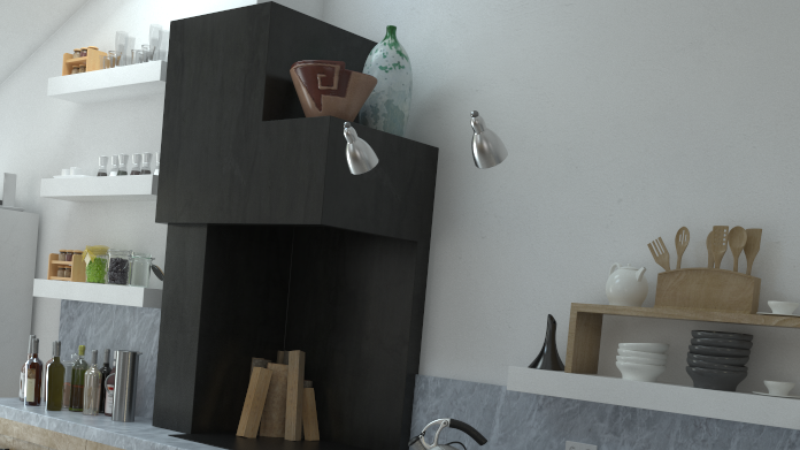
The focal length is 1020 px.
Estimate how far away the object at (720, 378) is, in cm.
356.9
